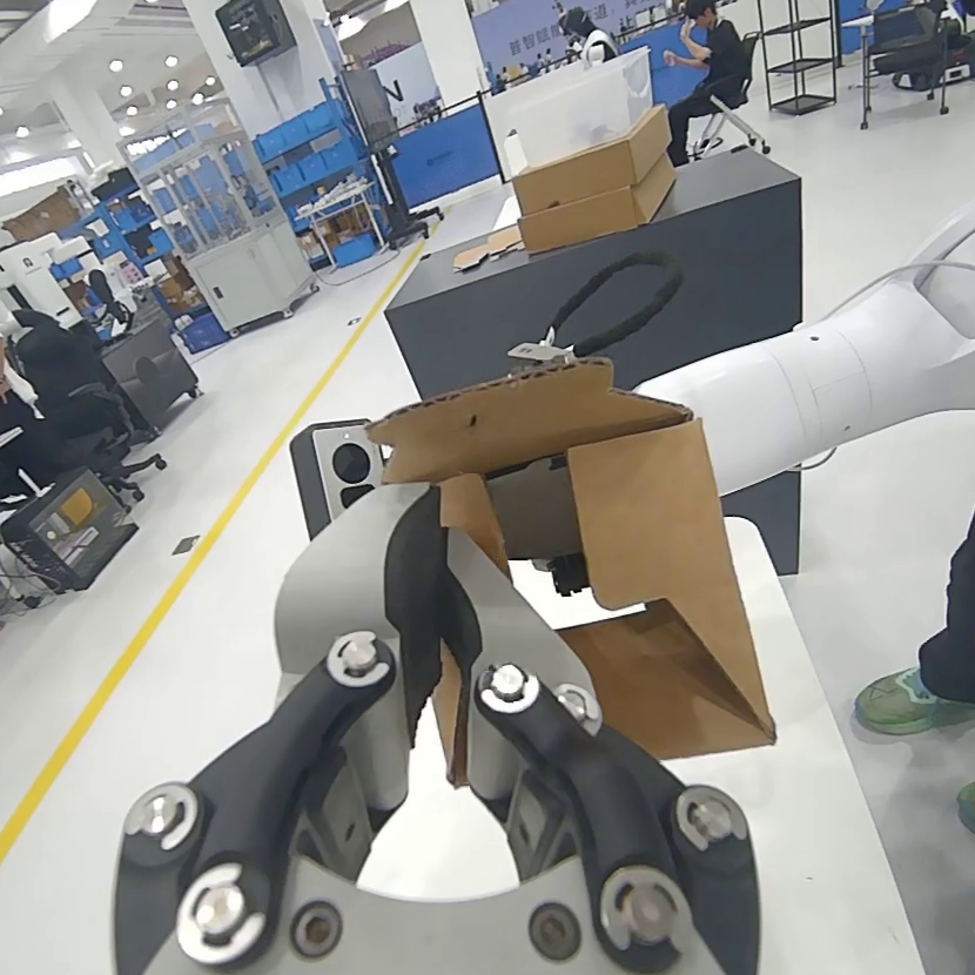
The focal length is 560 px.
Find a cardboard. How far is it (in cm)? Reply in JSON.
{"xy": [630, 208], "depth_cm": 89.3}
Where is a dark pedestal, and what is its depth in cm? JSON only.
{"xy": [728, 221], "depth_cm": 87.1}
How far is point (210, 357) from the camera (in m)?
5.406
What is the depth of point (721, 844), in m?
0.067
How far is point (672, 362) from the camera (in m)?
1.024
